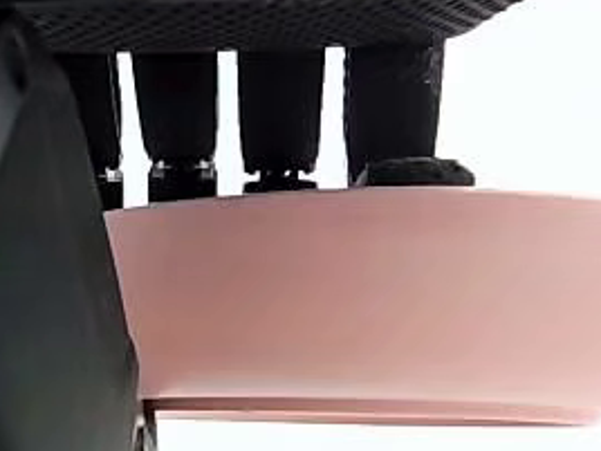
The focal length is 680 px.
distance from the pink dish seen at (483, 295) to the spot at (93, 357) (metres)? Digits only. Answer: 0.05
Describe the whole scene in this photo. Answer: Black robotic fingers reach down from the top of the view, with another dark gripper part along the left side. They are at the edge of a smooth, pale pink object that extends out of view on the right. The background is bright white and almost featureless.
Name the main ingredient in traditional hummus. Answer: Chickpeas
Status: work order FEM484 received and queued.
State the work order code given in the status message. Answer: The work order code is FEM484.
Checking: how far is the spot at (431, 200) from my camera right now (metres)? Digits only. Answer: 0.09
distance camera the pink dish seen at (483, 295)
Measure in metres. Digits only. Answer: 0.09
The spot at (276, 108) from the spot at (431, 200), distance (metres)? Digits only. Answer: 0.05
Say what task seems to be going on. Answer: Gripping or handling a pink object
